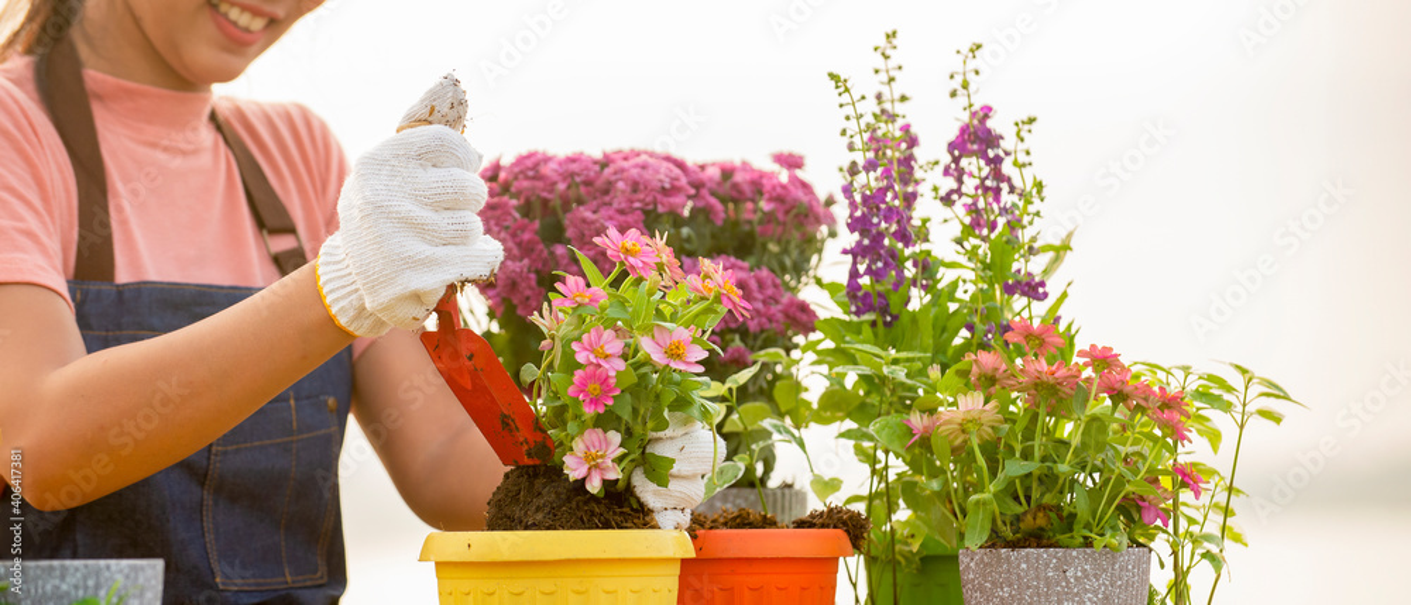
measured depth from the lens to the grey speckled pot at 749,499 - 50.6 inches
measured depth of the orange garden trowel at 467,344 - 34.3 inches
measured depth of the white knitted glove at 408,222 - 34.1 inches
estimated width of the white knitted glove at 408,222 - 4.0 inches
